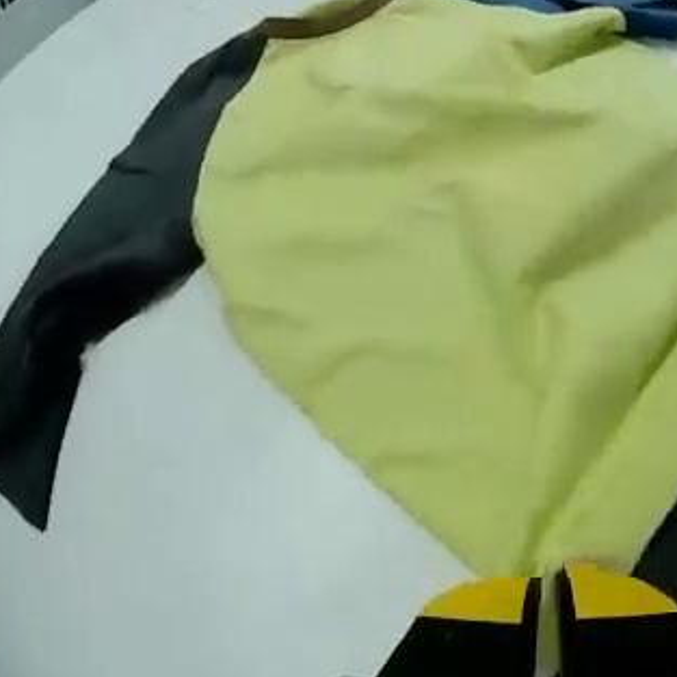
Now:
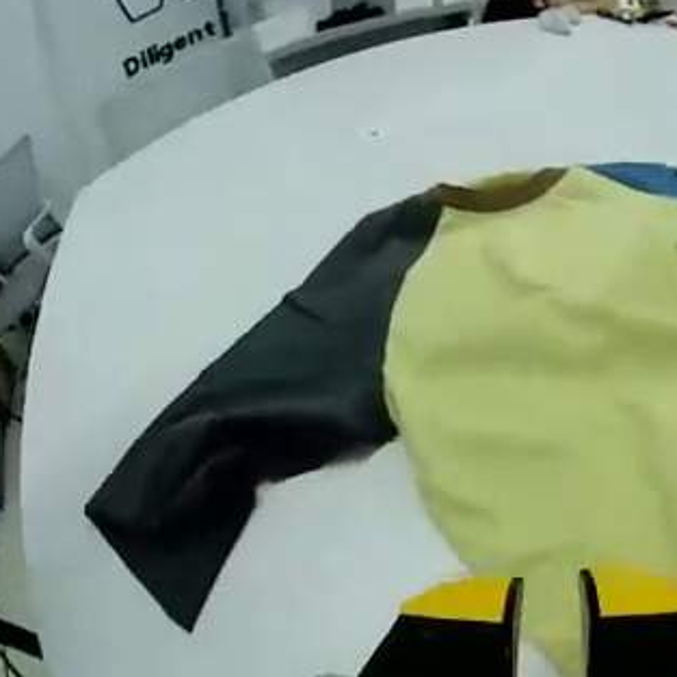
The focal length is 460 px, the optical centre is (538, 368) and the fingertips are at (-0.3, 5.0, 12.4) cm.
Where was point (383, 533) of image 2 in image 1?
[193, 365]
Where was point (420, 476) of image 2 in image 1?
[224, 295]
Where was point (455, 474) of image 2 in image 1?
[261, 286]
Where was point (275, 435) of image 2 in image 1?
[94, 294]
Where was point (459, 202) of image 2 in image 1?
[285, 32]
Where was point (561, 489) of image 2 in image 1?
[371, 281]
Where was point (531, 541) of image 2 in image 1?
[339, 342]
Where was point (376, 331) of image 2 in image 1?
[191, 167]
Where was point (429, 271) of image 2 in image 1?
[248, 100]
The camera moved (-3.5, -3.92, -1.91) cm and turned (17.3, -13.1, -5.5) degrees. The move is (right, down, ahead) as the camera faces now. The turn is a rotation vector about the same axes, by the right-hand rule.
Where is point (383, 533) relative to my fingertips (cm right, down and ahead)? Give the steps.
Same point in image 1: (193, 365)
Lens distortion: too large to triangulate
Depth ≈ 19.1 cm
Right of the camera ≈ -7.0 cm
Down from the camera ≈ 7.5 cm
Offset = (right, down, depth) − fingertips = (-7.0, 7.5, 19.1) − (-0.3, 5.0, 12.4) = (-6.7, 2.5, 6.7) cm
Between the fingers? no
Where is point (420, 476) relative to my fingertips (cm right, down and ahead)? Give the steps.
Same point in image 1: (224, 295)
Lens distortion: too large to triangulate
Depth ≈ 20.7 cm
Right of the camera ≈ -5.5 cm
Down from the camera ≈ 5.1 cm
Offset = (right, down, depth) − fingertips = (-5.5, 5.1, 20.7) − (-0.3, 5.0, 12.4) = (-5.2, 0.1, 8.3) cm
Between the fingers? no
